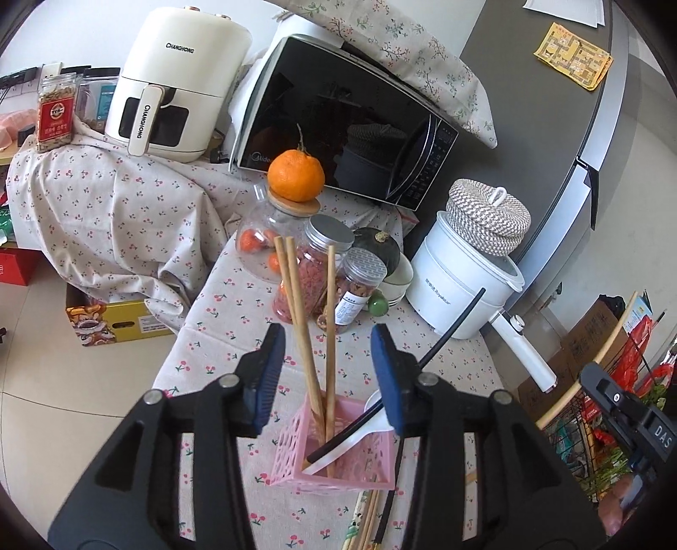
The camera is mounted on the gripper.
<question>Does point (169, 117) lie farther from the camera than the white spoon at (360, 436)? Answer yes or no.</question>
<answer>Yes.</answer>
<question>How far is the white spoon at (360, 436) to the air fryer at (178, 85)?</question>
<answer>Approximately 529mm.</answer>
<question>Which is closer to the camera if you compare the cherry-print tablecloth at (237, 322) and the pink slotted basket at (372, 465)?</question>
<answer>The pink slotted basket.</answer>
<question>Of the microwave at (347, 127) and the air fryer at (178, 85), is the latter farther from the camera? Answer yes or no.</question>
<answer>No.</answer>
<question>Could you work out the distance between the cherry-print tablecloth at (237, 322) and the microwave at (347, 127)?</question>
<answer>Approximately 378mm.</answer>
<question>What's the distance to the orange at (296, 176) from the camera position?</question>
<answer>Approximately 329mm.</answer>
<question>Work out how far point (153, 177) is from the camera's viewpoint.</question>
<answer>Approximately 360mm.</answer>
<question>Checking: how far is point (387, 290) from my camera right now?</question>
<answer>Approximately 400mm.</answer>
